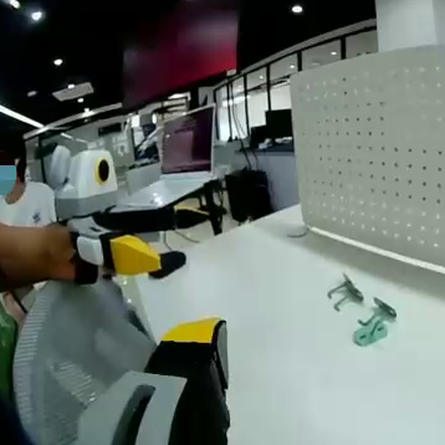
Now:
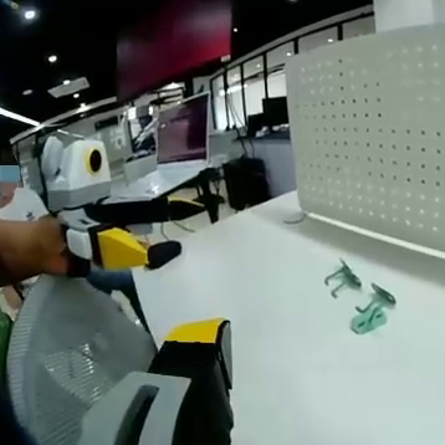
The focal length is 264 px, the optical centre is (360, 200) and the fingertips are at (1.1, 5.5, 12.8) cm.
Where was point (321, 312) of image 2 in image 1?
[323, 325]
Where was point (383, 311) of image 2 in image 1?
[384, 324]
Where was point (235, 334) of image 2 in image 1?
[231, 337]
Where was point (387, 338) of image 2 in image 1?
[388, 351]
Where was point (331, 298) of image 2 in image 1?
[333, 312]
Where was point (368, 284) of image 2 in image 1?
[370, 298]
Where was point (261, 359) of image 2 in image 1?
[264, 369]
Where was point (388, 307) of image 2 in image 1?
[389, 320]
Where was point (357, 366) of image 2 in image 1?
[359, 377]
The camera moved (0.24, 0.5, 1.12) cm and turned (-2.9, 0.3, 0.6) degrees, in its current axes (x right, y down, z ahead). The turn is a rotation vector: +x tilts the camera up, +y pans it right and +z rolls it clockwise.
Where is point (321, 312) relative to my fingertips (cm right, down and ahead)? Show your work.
In image 1: (323, 325)
Lens distortion: too large to triangulate
Depth ~ 32.4 cm
Right of the camera ~ -5.2 cm
Down from the camera ~ 14.8 cm
Offset = (right, down, depth) - fingertips = (-5.2, 14.8, 32.4) - (1.1, 5.5, 12.8) = (-6.3, 9.3, 19.6) cm
Would the fingertips close on that exact spot? no
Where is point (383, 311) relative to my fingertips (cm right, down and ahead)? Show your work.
In image 1: (384, 324)
Lens distortion: too large to triangulate
Depth ~ 31.2 cm
Right of the camera ~ 2.9 cm
Down from the camera ~ 14.0 cm
Offset = (right, down, depth) - fingertips = (2.9, 14.0, 31.2) - (1.1, 5.5, 12.8) = (1.8, 8.5, 18.4) cm
Would the fingertips close on that exact spot? no
